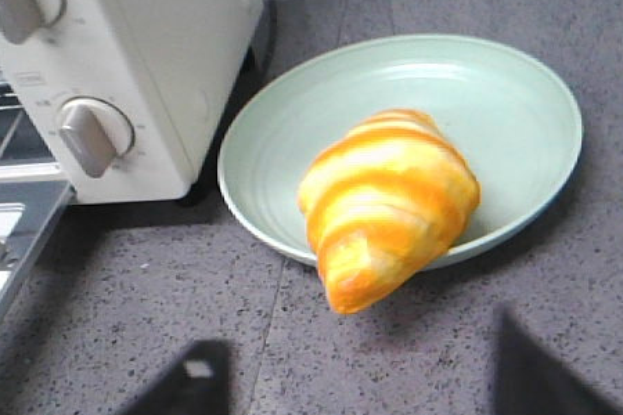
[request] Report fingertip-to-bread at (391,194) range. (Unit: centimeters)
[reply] Estimated at 16.9 centimetres.
